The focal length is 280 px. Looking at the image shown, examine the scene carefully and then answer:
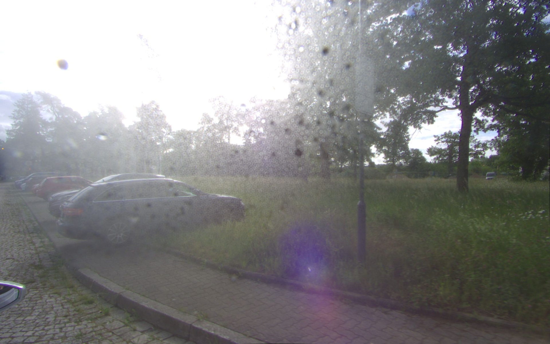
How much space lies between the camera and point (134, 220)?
643 centimetres

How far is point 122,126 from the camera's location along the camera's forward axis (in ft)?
230

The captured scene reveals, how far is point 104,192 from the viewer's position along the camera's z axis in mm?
6093

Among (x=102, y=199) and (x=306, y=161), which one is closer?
(x=102, y=199)

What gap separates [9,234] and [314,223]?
26.7ft

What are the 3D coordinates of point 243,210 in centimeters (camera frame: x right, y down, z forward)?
(-94, 96, 843)

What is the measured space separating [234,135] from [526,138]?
179 ft

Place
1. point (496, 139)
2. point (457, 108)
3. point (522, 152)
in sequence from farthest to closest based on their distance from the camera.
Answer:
point (496, 139) > point (522, 152) > point (457, 108)

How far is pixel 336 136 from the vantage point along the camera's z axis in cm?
3060

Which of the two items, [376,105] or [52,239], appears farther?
[52,239]

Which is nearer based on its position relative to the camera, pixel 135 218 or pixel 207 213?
pixel 135 218

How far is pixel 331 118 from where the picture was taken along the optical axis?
32.0 metres

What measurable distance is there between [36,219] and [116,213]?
6753 millimetres

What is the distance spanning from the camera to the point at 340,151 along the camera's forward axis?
1307 inches

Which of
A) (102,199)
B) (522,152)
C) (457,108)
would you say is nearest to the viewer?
(102,199)

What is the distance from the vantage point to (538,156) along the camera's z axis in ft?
109

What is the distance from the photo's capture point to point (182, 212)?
7.03 metres

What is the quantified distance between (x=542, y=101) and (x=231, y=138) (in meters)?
62.1

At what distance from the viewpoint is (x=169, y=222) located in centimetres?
683

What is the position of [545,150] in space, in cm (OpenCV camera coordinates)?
(3144, -300, 3273)

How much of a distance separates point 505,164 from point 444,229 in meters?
44.1

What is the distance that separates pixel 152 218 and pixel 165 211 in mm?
309

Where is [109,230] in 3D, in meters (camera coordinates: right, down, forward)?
(-3.56, 1.09, 6.04)
